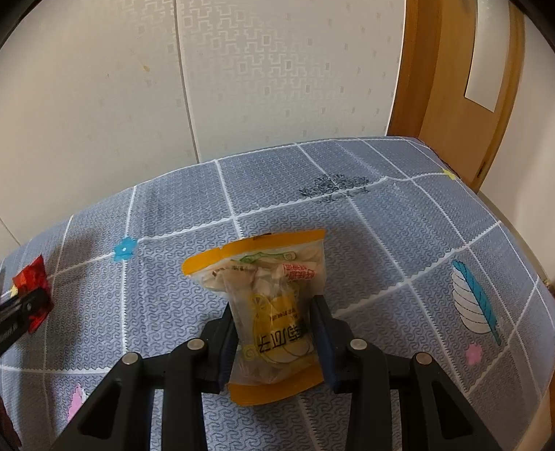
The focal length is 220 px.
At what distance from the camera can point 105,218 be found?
0.625 ft

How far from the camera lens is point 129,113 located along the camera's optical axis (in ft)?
0.666

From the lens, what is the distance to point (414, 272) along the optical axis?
0.489ft

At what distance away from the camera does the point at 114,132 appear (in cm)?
20.7

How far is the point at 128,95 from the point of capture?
7.34 inches

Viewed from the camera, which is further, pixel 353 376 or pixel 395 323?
pixel 395 323

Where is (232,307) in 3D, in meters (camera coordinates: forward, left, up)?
(0.089, 0.019, -0.035)

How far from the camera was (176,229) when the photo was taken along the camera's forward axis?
0.179 m

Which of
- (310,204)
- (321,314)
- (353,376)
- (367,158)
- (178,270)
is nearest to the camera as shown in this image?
(353,376)

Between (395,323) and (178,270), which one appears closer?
(395,323)

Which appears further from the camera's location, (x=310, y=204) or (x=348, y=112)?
(x=348, y=112)

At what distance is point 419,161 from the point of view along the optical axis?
269mm

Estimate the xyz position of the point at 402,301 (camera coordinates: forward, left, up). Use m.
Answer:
(0.133, -0.089, -0.052)

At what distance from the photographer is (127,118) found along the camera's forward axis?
0.205 m

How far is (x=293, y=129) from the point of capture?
0.317m

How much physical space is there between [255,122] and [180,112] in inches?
4.09

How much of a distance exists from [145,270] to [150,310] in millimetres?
34

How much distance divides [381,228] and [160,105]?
27.8 centimetres

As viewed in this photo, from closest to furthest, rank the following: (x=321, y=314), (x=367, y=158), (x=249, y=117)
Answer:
(x=321, y=314) → (x=367, y=158) → (x=249, y=117)

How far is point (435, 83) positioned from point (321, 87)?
1.015 feet

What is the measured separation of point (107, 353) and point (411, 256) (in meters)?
0.244

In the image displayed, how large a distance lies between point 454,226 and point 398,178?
0.086 metres

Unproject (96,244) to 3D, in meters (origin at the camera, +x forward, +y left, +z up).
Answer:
(0.166, 0.178, -0.015)
